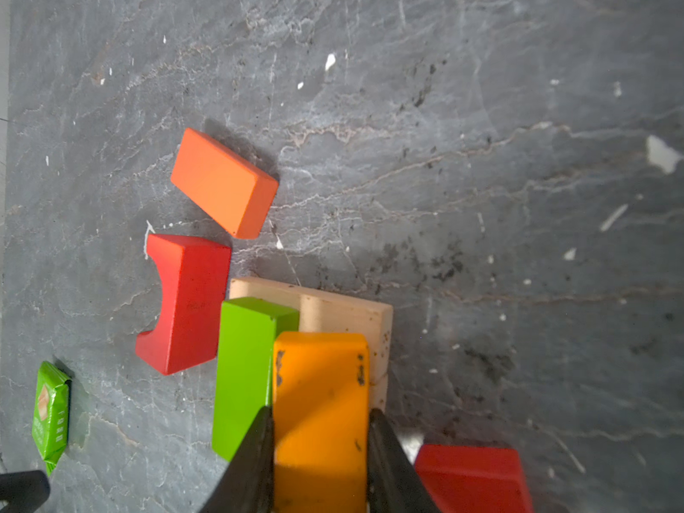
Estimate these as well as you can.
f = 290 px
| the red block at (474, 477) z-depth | 8.6 centimetres. |
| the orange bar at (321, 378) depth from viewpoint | 8.4 centimetres. |
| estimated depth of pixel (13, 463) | 33.7 centimetres. |
